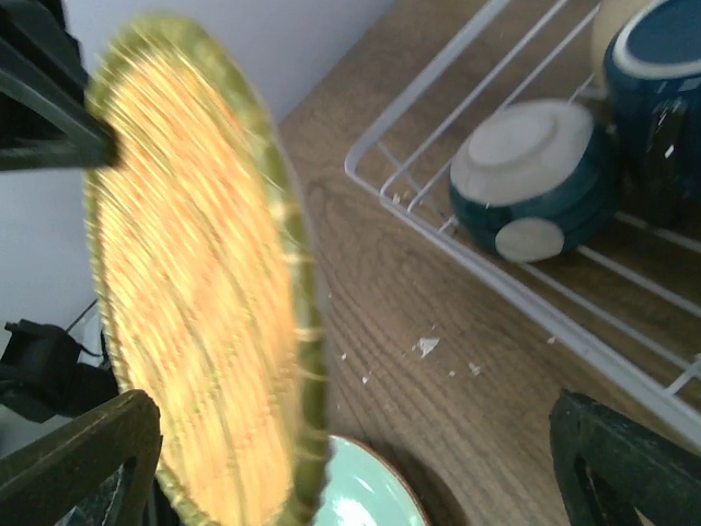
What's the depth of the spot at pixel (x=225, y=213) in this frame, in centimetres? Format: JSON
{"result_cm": 12.4}
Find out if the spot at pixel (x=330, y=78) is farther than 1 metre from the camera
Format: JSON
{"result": false}
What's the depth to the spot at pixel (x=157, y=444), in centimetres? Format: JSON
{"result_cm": 9.4}
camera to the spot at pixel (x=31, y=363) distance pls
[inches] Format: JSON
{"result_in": 17.3}
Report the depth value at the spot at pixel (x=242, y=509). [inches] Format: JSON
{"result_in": 5.0}
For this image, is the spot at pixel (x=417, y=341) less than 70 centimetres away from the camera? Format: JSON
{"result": true}
